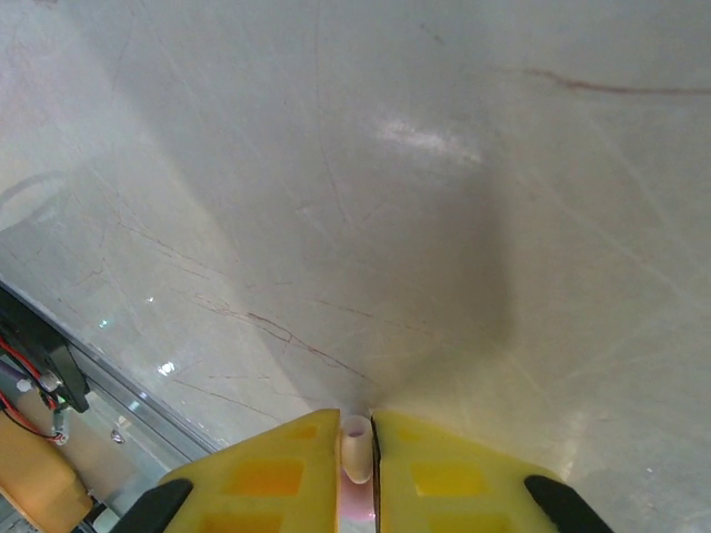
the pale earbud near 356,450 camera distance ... 8.8 cm.
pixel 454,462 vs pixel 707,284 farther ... Pixel 454,462.
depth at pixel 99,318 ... 16.8 cm.
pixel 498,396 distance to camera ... 7.0 cm.
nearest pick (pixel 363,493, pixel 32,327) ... Pixel 363,493.
